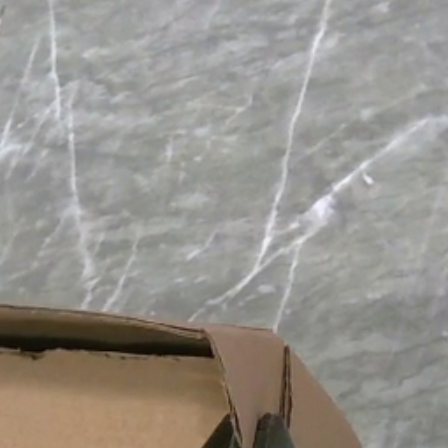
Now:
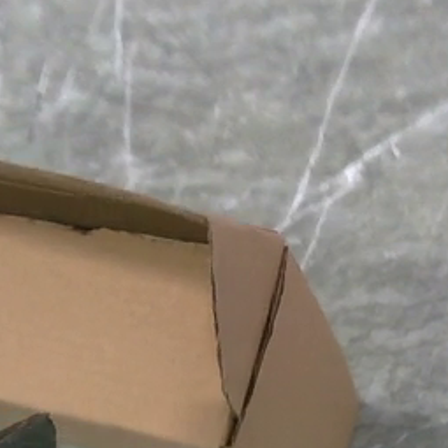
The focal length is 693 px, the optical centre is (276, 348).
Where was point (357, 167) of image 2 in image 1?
[327, 201]
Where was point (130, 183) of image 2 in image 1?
[82, 241]
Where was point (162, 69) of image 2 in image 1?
[105, 110]
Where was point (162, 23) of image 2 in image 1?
[101, 60]
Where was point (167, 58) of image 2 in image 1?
[110, 98]
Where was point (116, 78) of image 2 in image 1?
[57, 124]
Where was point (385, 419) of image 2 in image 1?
out of view
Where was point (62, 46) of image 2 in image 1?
out of view
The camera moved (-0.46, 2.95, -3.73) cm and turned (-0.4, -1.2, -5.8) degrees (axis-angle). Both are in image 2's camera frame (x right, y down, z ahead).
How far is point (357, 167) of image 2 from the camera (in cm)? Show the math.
Match in image 1: (327, 201)
Lens distortion: small
With the camera's turn undone = (327, 201) rotated by (0.4, 1.2, 5.8) degrees = (357, 202)
Disparity in y = 202 - 167 = 35 px
Pixels from centre = 202 - 348 = -146 px
Depth = (focal length * move down - pixels from centre * move ahead) / disparity = (693 * 2.95 - (-146) * (-3.73)) / 35 = (2044.35 - 544.58) / 35 = 1499.77 / 35 = 42.9 cm
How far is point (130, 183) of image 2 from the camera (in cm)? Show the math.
Match in image 1: (82, 241)
Lens distortion: small
With the camera's turn undone = (82, 241) rotated by (0.4, 1.2, 5.8) degrees = (109, 218)
Disparity in y = 218 - 183 = 35 px
Pixels from centre = 218 - 348 = -130 px
Depth = (focal length * move down - pixels from centre * move ahead) / disparity = (693 * 2.95 - (-130) * (-3.73)) / 35 = (2044.35 - 484.9) / 35 = 1559.45 / 35 = 44.6 cm
